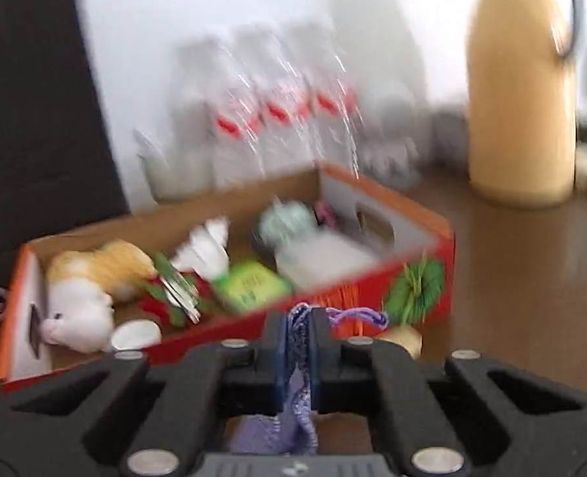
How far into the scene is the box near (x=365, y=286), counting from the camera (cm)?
The box near (x=365, y=286) sits about 32.0 centimetres away.
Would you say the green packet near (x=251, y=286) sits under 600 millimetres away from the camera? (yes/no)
yes
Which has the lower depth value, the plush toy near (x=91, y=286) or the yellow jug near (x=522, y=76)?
The plush toy is the nearer one.
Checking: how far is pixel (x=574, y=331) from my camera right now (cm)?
Estimated at 31.8 centimetres.
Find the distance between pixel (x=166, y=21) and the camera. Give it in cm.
It's about 52.0 centimetres away.
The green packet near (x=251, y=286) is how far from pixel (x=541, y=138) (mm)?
My estimate is 367 millimetres.
